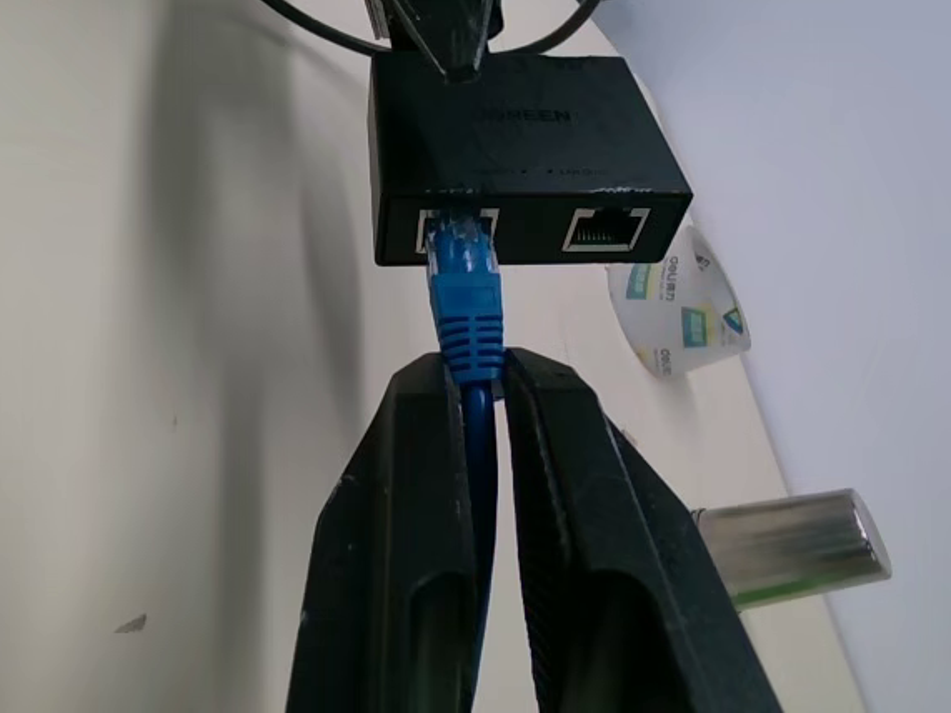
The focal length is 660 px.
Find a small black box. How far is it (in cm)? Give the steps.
Position in the image: (548, 147)
Endpoints: (372, 158), (673, 158)
Apparent size = 673 - 372 = 301 px
Physical size ≈ 6.4 cm
Depth = focal length × physical size / apparent size = 660 × 6.4 / 301 = 14.0 cm
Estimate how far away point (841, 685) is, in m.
0.486
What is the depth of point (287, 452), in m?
0.190
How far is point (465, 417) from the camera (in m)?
0.097
